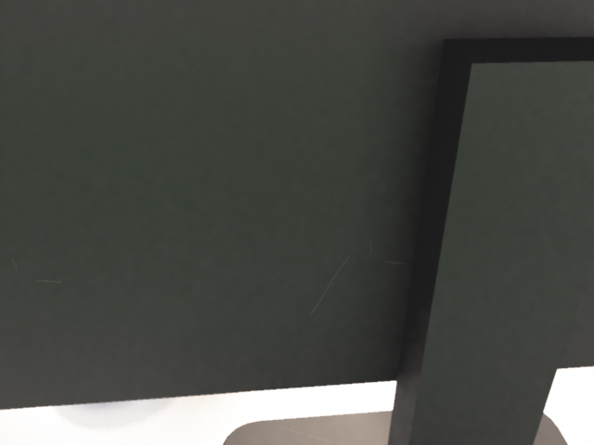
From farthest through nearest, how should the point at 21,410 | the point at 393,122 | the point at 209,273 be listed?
the point at 21,410 > the point at 209,273 > the point at 393,122

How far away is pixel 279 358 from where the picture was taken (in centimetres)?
25.6

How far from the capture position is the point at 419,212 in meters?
0.226

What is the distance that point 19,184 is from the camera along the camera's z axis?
0.203m

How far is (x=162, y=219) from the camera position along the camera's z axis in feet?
0.707

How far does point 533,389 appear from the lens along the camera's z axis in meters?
0.244

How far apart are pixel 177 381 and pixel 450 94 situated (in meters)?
0.159

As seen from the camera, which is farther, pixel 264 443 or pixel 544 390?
pixel 264 443

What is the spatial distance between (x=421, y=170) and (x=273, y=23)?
0.239 ft

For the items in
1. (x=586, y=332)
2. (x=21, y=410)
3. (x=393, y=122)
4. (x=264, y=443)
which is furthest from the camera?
(x=21, y=410)

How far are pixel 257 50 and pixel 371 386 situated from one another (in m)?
0.313

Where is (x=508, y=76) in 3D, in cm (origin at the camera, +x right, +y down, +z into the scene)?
(5.9, -4.1, 17.3)

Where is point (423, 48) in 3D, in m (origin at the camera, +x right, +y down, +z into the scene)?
(0.040, -0.055, 0.194)

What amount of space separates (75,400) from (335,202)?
5.44 inches

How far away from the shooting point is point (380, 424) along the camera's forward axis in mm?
401

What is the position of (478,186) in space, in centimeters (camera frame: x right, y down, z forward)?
(5.6, -1.1, 19.2)

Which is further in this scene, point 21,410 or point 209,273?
point 21,410

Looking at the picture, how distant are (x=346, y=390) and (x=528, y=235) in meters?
0.265

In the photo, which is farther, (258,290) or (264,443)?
(264,443)

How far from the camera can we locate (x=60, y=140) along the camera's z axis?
196 mm

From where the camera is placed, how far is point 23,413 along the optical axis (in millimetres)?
417

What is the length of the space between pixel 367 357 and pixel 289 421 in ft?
0.530

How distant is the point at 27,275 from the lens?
22.2 cm
